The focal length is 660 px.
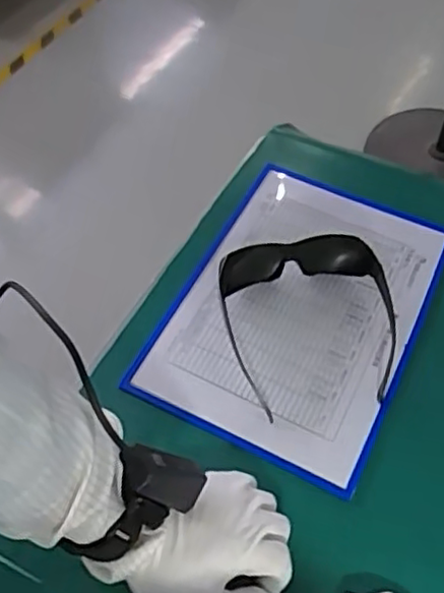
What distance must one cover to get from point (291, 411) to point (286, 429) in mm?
17

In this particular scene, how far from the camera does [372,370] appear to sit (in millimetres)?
604

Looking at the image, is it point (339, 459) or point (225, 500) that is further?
point (339, 459)

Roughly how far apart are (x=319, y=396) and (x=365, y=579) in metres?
0.15

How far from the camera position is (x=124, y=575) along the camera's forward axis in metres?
0.48

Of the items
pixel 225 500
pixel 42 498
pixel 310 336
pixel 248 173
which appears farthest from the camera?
pixel 248 173

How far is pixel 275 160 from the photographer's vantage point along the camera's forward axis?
2.475ft

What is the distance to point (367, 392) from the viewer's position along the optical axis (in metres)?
0.59

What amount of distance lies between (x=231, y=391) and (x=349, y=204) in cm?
25.3

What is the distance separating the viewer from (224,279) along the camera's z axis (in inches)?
24.49

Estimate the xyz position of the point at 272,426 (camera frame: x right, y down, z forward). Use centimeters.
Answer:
(4.4, 11.1, 57.8)

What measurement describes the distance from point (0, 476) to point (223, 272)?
0.30 meters

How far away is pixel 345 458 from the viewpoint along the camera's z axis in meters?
0.56

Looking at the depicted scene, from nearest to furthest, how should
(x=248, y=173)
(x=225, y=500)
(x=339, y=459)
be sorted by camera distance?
(x=225, y=500) → (x=339, y=459) → (x=248, y=173)

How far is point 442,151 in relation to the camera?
1710mm

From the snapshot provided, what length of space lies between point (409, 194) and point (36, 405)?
50.9cm

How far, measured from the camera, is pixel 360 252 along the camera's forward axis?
63.0 centimetres

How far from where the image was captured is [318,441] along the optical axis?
22.46 inches

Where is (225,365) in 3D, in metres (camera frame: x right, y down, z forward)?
(0.003, 0.062, 0.609)

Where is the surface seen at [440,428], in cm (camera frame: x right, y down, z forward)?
(21.4, 12.8, 65.0)

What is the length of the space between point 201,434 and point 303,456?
0.09m

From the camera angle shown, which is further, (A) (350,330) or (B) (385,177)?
(B) (385,177)
